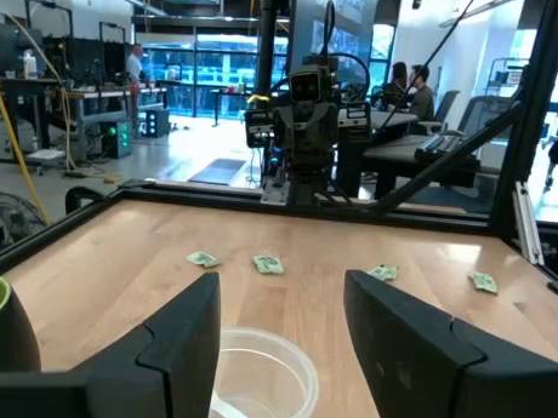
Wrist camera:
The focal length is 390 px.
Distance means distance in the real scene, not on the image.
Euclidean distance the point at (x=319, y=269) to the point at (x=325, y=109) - 22 centimeters
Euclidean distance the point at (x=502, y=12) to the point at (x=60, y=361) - 517 centimeters
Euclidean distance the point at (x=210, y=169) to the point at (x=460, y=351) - 394 centimeters
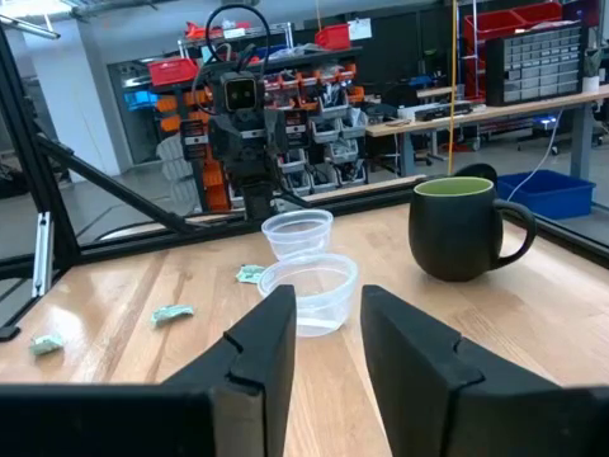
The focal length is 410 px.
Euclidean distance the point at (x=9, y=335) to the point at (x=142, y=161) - 523 centimeters
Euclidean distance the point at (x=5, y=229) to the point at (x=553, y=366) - 442 centimeters
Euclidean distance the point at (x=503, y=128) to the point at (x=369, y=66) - 176 centimeters
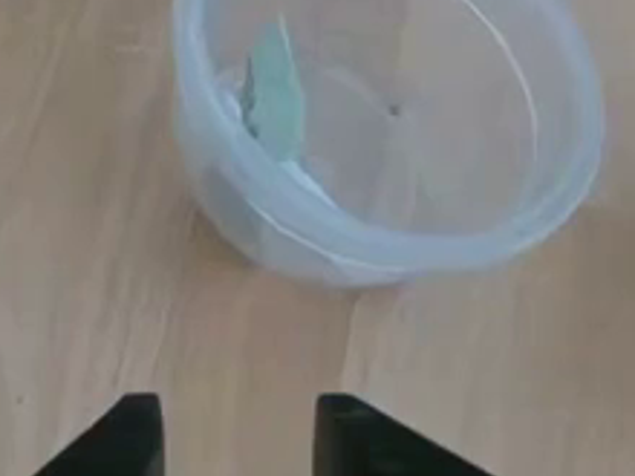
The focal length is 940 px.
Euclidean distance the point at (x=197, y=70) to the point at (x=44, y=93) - 6 centimeters
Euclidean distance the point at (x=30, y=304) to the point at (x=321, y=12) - 11 centimeters
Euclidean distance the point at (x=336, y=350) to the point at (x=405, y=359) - 2 centimeters
